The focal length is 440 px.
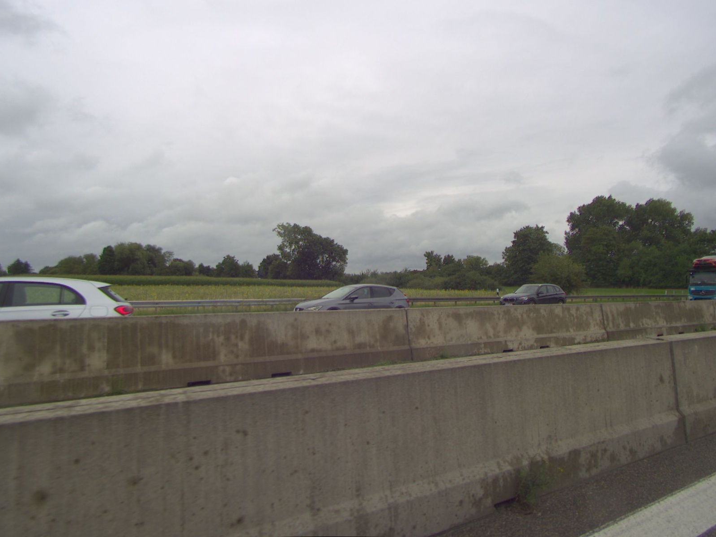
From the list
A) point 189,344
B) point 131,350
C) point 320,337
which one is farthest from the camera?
point 320,337

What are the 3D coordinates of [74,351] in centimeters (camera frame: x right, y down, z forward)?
(-329, 92, 491)

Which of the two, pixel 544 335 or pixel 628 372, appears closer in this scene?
pixel 628 372

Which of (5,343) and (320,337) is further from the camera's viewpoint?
(320,337)

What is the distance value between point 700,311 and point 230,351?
14.5 metres

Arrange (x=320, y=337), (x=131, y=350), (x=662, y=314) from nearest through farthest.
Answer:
(x=131, y=350), (x=320, y=337), (x=662, y=314)

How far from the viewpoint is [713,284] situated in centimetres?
3835

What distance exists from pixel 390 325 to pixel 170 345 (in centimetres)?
357

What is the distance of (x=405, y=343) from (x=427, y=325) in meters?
0.58

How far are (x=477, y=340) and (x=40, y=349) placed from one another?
689 centimetres

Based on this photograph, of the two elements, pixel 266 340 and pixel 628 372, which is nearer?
pixel 628 372

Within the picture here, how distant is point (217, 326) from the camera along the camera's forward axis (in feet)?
19.4

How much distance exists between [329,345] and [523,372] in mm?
3990

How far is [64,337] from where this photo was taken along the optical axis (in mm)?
4944

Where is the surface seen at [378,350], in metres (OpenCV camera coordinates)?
(0.32, 1.29, 7.23)

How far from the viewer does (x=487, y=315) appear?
8.90m

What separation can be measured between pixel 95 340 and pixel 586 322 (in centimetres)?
1016

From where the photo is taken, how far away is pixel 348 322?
23.1 feet

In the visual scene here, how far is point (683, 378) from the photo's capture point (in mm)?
4465

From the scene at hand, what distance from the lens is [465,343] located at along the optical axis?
831cm

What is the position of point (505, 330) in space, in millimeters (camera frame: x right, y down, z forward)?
(2946, 1198, 9052)

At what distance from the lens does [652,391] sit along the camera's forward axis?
4135mm

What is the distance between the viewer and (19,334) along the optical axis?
15.4 feet
